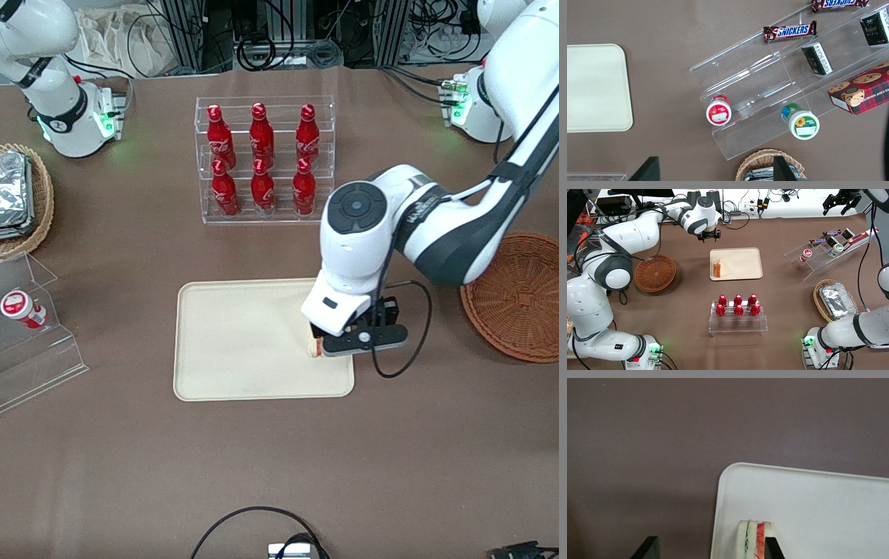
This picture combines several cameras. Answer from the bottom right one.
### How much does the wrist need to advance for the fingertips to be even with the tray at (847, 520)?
Approx. 0.179 meters

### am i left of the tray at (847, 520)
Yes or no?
Yes

